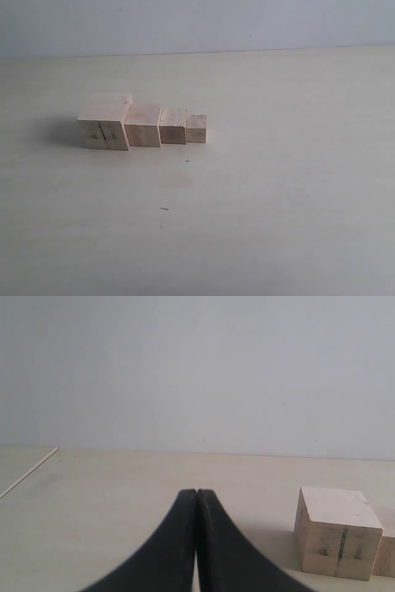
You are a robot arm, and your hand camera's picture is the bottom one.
Width-wise, the largest cube seen at x=335, y=539 comes in at 106 mm.
